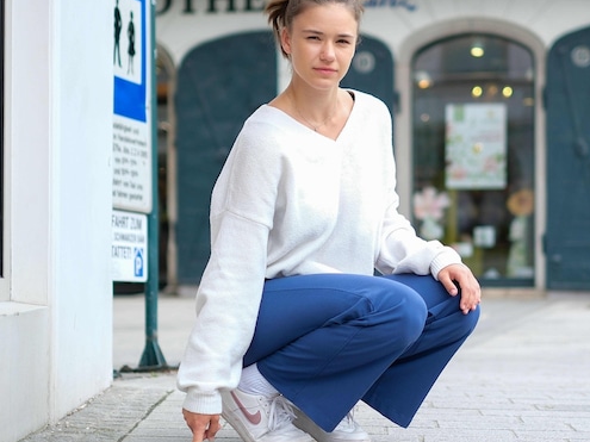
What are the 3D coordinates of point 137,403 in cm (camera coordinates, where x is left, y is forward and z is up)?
(64, 470, -75)

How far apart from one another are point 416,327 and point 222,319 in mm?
573

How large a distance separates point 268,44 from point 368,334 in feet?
37.9

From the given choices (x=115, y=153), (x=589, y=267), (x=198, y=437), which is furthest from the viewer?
(x=589, y=267)

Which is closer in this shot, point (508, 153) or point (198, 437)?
point (198, 437)

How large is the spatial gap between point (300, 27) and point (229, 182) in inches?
20.4

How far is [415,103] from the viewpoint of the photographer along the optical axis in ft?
48.6

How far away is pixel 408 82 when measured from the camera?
14.7m

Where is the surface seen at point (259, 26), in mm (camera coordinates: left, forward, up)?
(464, 14935, 2532)

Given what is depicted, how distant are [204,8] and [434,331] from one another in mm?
12041

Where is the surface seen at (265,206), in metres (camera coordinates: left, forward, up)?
(0.09, 3.39, 0.04)

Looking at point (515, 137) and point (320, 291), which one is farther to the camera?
point (515, 137)

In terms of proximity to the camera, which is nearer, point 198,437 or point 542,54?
point 198,437

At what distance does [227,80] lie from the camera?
48.7 ft

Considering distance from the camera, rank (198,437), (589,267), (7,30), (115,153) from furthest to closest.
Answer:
(589,267)
(115,153)
(7,30)
(198,437)

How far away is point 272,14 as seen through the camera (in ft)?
11.9

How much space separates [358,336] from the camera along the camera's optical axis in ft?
11.0

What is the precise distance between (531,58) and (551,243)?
239 centimetres

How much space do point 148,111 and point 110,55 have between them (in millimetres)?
1094

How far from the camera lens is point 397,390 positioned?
361 centimetres

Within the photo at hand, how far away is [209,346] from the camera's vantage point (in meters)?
3.31

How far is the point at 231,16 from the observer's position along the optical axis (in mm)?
14986

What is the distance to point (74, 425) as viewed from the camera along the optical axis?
408cm
